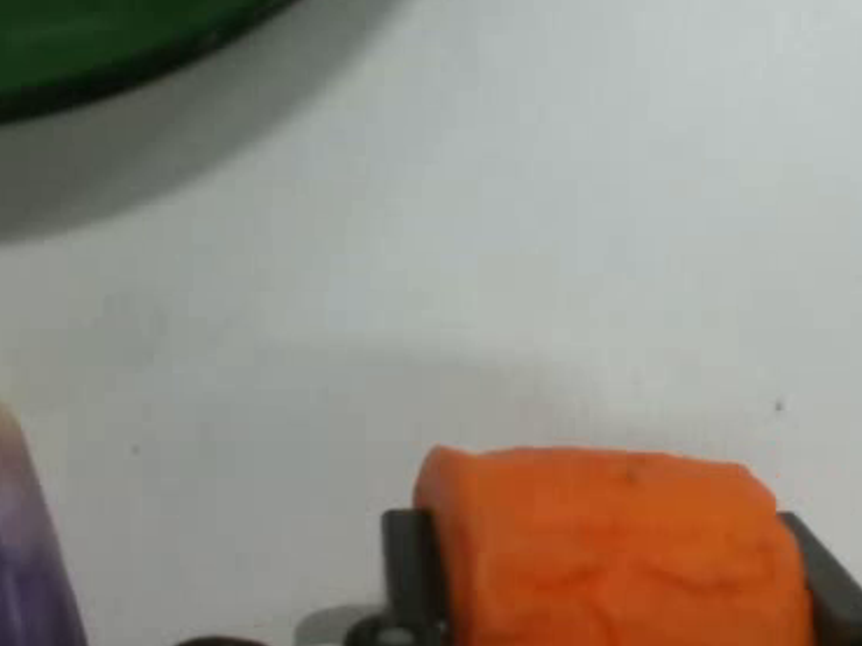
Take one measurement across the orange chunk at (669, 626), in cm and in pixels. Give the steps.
True size ~ 3.8 cm
Edges: (453, 626), (811, 626)
Size in the image = 811 - 453 = 358 px
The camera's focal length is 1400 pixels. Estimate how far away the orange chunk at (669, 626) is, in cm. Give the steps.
Distance = focal length * true size / size in the image = 1400 * 3.8 / 358 = 14.9 cm
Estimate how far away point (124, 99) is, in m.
0.27
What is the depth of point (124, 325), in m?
0.26
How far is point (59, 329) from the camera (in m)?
0.26
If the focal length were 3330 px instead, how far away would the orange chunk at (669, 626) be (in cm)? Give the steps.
Distance = focal length * true size / size in the image = 3330 * 3.8 / 358 = 35.3 cm
